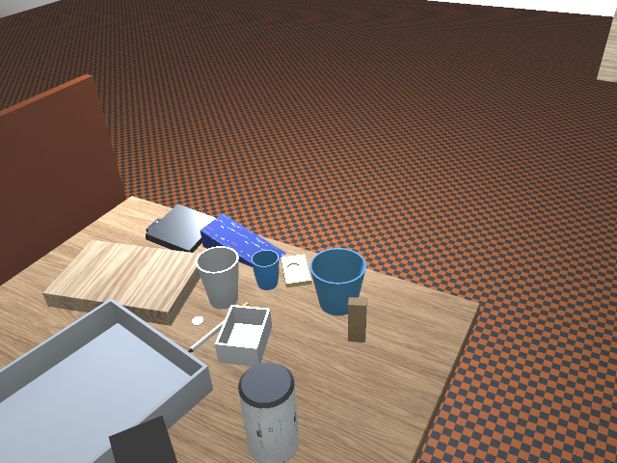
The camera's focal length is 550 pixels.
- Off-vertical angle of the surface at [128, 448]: 68°
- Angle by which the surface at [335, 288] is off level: 81°
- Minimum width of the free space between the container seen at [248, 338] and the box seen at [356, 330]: 123 millimetres
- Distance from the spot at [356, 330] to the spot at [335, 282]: 124 millimetres
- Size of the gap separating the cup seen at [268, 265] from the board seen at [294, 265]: 11 millimetres
